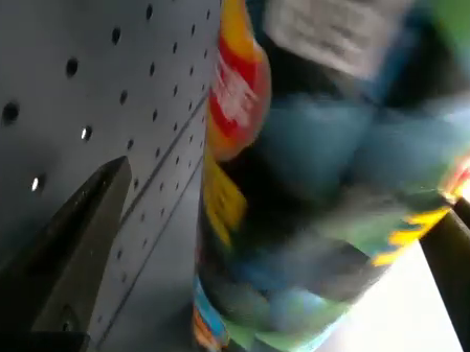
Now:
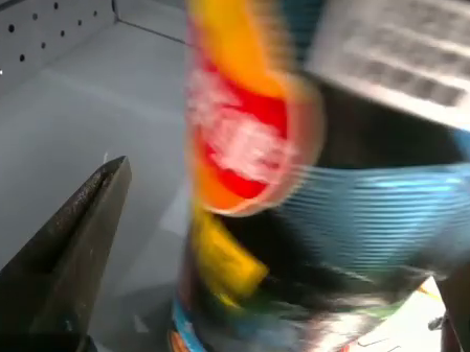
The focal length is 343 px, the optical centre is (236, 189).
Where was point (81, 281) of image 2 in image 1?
on the gripper
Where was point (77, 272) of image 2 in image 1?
on the gripper
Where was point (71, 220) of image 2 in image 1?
on the gripper
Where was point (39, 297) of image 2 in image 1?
on the gripper
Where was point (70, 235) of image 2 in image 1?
on the gripper
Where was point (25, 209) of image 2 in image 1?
out of view
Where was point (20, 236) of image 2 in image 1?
out of view
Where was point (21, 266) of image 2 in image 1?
on the gripper
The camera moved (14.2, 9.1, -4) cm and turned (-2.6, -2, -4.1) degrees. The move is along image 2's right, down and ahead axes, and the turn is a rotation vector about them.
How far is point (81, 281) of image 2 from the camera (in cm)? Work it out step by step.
Match in image 1: it moves with the camera, so can't triangulate
Depth ≈ 8.4 cm
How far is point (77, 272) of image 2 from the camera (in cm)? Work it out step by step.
Match in image 1: it moves with the camera, so can't triangulate
Depth ≈ 8.3 cm
